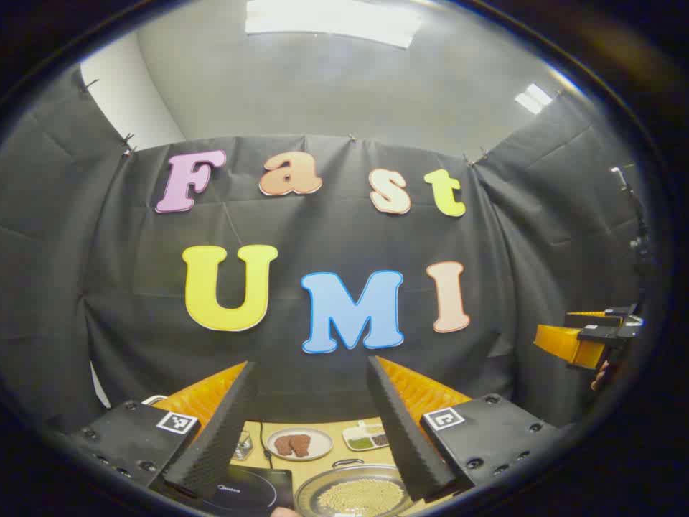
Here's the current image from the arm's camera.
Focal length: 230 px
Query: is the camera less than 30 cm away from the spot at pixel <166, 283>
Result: nope
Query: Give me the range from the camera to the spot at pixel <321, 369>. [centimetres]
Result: 71.5 cm
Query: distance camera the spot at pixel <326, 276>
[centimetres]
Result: 78.6 cm
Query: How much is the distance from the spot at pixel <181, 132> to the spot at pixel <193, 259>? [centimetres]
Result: 263.2 cm
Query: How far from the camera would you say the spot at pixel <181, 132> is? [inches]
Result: 75.0 in
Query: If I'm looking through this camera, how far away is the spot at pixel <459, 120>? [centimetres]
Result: 192.5 cm
